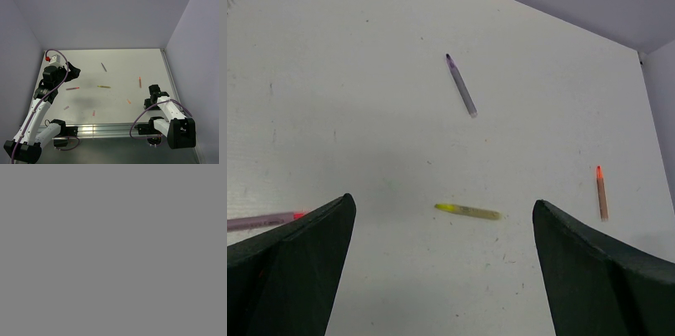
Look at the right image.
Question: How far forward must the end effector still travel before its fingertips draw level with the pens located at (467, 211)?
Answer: 6.4in

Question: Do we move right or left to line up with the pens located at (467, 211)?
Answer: right

